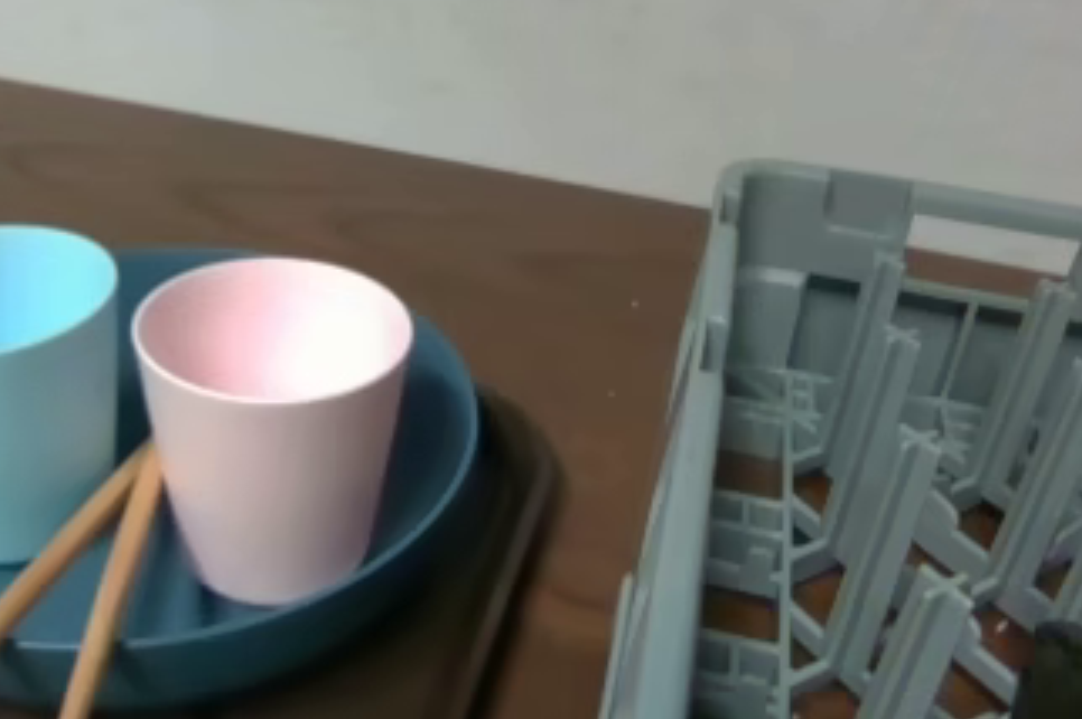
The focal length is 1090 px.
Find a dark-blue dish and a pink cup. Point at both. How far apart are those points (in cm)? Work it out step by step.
Dark-blue dish: pixel (206, 646), depth ~ 26.6 cm
Pink cup: pixel (273, 334), depth ~ 32.7 cm
Offset in the image plane ~ 7.6 cm
Depth offset = 32.7 - 26.6 = 6.1 cm
Straight-line distance = sqrt(offset in the image plane**2 + depth offset**2) = sqrt(7.6**2 + 6.1**2) = 9.7 cm
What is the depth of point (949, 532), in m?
0.35
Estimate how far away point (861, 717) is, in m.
0.25
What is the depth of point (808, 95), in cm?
55.8
